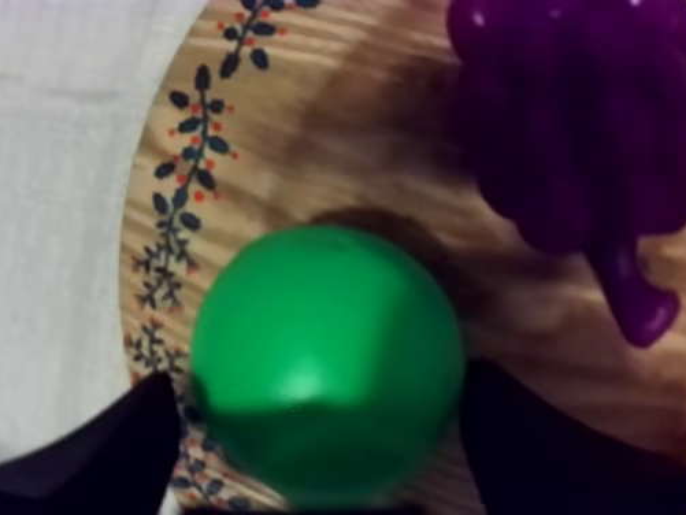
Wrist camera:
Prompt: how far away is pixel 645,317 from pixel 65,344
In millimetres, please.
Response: 188 mm.

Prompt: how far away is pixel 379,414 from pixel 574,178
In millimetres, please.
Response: 59 mm.

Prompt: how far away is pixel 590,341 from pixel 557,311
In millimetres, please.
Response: 13 mm.

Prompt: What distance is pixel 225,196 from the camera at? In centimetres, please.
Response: 15.2 cm.

